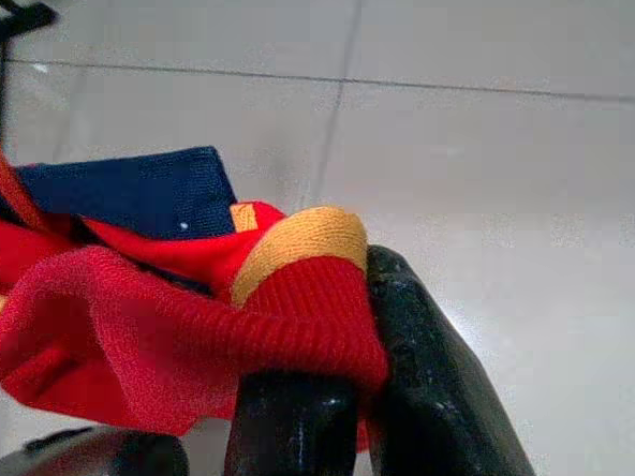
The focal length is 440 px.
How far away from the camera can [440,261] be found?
64.5cm

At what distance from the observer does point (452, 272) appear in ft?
2.093

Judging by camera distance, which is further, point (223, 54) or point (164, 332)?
point (223, 54)

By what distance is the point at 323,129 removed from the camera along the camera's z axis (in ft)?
2.401

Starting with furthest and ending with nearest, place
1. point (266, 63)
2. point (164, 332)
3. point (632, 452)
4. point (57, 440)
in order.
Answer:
point (266, 63), point (632, 452), point (57, 440), point (164, 332)

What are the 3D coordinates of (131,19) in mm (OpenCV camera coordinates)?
(-378, -443, 850)

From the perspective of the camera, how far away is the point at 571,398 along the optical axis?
0.576 metres

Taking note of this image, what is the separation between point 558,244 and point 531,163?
127 mm

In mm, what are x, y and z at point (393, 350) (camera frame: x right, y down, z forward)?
(11, 16, 62)

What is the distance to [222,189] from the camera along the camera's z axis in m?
0.112

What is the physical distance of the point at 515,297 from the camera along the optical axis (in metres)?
0.615

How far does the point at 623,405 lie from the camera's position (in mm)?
562

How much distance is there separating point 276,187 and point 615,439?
23.06 inches

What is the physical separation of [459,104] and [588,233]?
27.1 centimetres

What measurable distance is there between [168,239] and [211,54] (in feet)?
2.617

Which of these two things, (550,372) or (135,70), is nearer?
(550,372)

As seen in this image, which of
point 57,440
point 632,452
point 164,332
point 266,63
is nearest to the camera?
point 164,332

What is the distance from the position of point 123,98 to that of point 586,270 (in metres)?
0.849

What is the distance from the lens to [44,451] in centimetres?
32.1

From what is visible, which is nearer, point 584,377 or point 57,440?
point 57,440

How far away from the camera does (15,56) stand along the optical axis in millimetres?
911

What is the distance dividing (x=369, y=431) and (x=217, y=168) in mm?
75

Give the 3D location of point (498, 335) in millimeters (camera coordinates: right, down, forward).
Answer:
(252, 136, 610)
